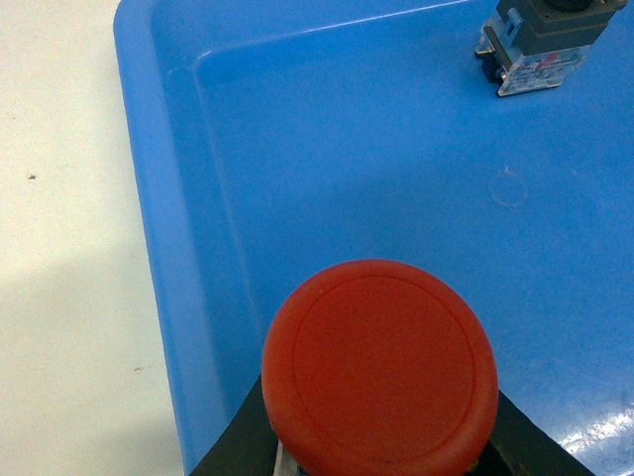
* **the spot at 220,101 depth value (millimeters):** 176
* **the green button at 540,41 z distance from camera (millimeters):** 153
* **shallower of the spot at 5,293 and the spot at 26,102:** spot at 5,293
